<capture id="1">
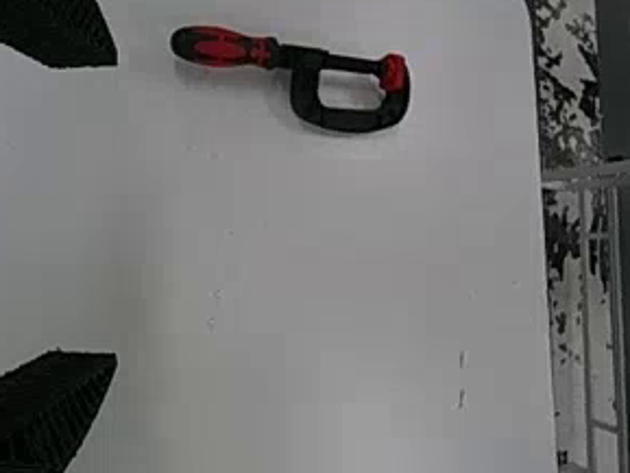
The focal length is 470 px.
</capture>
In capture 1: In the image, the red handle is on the left.
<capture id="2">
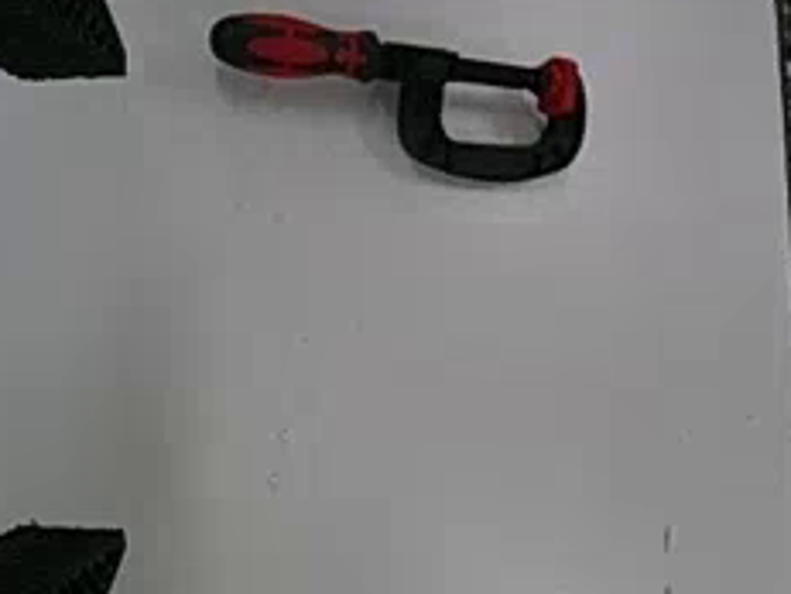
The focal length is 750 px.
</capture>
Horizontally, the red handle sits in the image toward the left.
